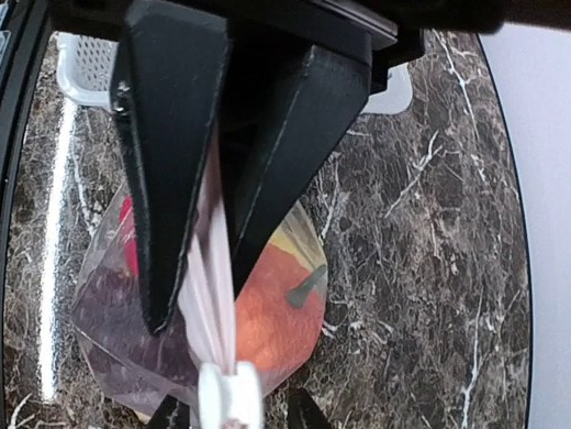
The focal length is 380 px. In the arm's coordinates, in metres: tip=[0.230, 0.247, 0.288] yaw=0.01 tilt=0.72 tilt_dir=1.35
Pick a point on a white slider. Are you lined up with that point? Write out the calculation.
White slider: pixel (230, 398)
Spot straight below the gripper: (239, 404)
Offset right in the image ~ -0.008 m
Offset up in the image ~ 0.009 m
Image right, in the arm's axes = (cos(yaw), sin(yaw)) = (cos(0.01), sin(0.01)) = (1.000, 0.010)
Image up, in the arm's axes = (-sin(yaw), cos(yaw)) = (-0.010, 1.000)
Move = offset right * image right + offset up * image up = -0.008 * (1.000, 0.010) + 0.009 * (-0.010, 1.000) = (-0.008, 0.009) m
New position = tip + move = (0.230, 0.247) + (-0.008, 0.009) = (0.222, 0.256) m
Length of the move = sqrt((-0.008)**2 + 0.009**2) = 0.012 m
Lined up (within 0.02 m)? 0.012 < 0.02, so yes
